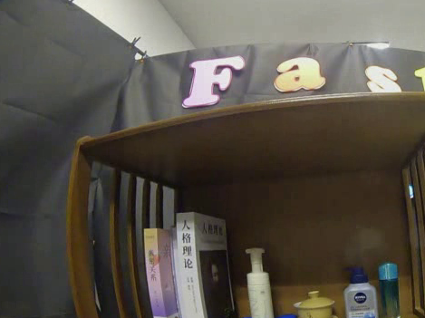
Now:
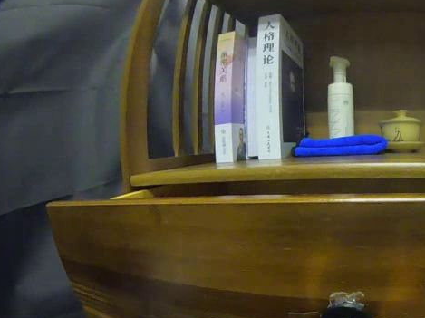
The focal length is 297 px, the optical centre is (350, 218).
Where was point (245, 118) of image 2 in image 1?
[177, 308]
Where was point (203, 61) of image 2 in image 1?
[136, 244]
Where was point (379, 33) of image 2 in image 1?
[294, 202]
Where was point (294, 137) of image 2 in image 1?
out of view
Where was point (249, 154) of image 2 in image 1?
out of view
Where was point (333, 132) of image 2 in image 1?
out of view
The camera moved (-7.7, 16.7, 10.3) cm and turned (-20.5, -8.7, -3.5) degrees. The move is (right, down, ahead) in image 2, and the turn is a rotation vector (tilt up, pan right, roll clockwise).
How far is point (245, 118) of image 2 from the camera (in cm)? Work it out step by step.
Match in image 1: (177, 308)
Lens distortion: too large to triangulate
Estimated depth ≈ 42.0 cm
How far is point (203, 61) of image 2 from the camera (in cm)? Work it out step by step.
Match in image 1: (136, 244)
Lens distortion: too large to triangulate
Estimated depth ≈ 37.8 cm
